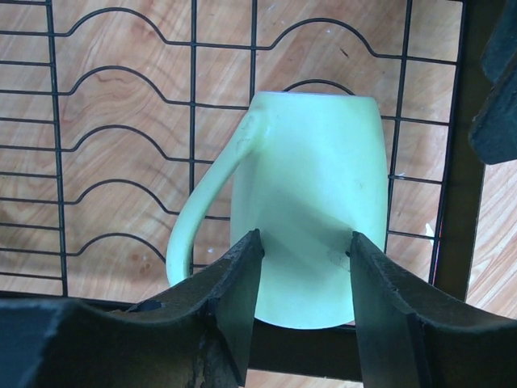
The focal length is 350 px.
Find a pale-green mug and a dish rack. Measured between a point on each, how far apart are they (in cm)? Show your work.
Pale-green mug: pixel (304, 153), depth ~ 14.1 cm
Dish rack: pixel (32, 86), depth ~ 24.1 cm
Offset across the image ~ 20.0 cm
Depth offset = 24.1 - 14.1 = 10.0 cm
Total distance = sqrt(offset across the image**2 + depth offset**2) = sqrt(20.0**2 + 10.0**2) = 22.4 cm
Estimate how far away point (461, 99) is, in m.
0.21
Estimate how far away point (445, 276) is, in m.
0.23
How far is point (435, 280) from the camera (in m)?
0.24
